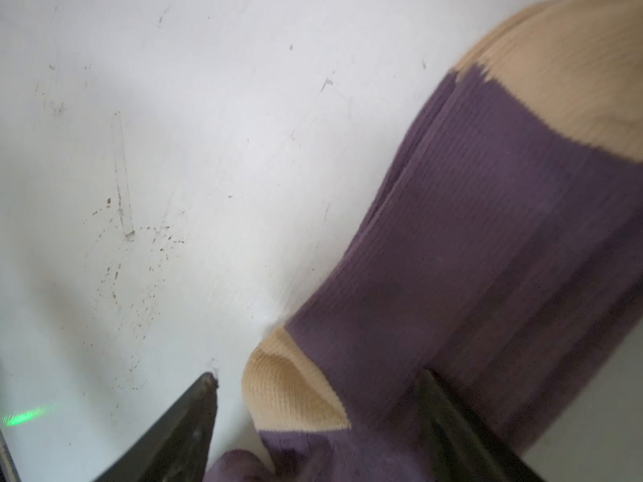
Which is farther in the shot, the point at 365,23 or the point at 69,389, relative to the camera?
the point at 69,389

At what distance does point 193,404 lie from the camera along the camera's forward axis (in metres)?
0.074

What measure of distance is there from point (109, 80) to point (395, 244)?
0.782 feet

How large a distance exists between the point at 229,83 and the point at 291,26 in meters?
0.043

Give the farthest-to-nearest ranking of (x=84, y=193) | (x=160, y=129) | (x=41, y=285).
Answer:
(x=41, y=285) → (x=84, y=193) → (x=160, y=129)

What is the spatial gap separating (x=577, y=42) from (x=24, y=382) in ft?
1.377

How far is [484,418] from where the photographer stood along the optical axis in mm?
91

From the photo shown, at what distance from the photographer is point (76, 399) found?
0.680 ft

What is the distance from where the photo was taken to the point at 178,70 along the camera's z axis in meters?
0.164

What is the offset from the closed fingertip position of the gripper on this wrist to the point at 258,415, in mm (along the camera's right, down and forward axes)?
(-25, 24, 25)

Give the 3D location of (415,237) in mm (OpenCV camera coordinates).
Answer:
(34, -1, 99)

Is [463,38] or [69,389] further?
[69,389]

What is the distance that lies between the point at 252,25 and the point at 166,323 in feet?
0.549

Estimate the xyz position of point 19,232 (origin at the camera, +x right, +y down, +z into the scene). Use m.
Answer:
(-0.288, -0.008, 0.255)

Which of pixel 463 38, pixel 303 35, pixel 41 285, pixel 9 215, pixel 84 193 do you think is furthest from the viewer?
pixel 9 215

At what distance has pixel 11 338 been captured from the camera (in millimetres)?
258

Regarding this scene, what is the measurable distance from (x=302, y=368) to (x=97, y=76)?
0.253m

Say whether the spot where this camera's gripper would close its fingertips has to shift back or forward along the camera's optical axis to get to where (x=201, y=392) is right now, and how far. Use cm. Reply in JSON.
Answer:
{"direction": "back", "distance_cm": 1.7}

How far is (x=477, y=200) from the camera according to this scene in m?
0.091

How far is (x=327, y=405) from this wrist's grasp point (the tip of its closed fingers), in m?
0.019

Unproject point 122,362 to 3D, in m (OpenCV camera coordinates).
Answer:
(-0.136, 0.078, 0.184)

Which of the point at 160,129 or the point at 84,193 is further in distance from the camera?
the point at 84,193

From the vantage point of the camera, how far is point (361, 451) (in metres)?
0.102

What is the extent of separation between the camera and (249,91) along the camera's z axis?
0.141 metres

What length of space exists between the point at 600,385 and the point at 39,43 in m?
0.441

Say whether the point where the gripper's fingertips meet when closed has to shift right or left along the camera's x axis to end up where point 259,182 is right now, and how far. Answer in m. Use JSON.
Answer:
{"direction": "left", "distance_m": 0.029}

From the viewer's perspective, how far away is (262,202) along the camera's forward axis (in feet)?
0.446
